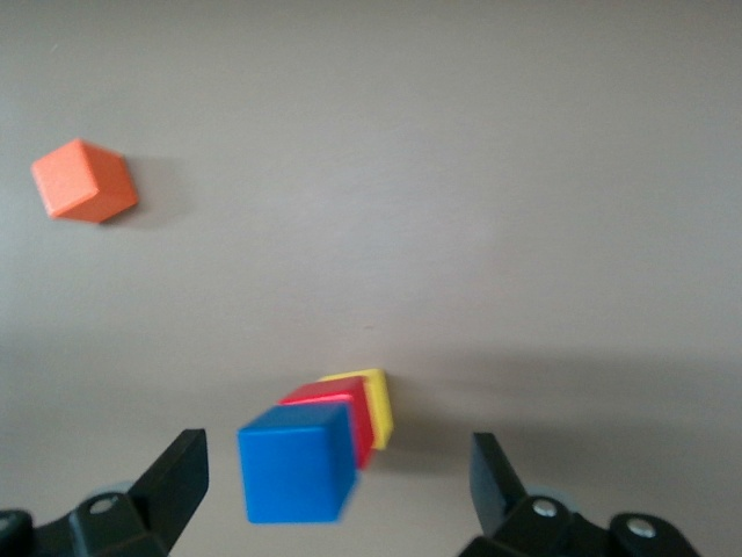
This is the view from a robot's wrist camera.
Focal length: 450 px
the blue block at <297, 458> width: 2.3 in.
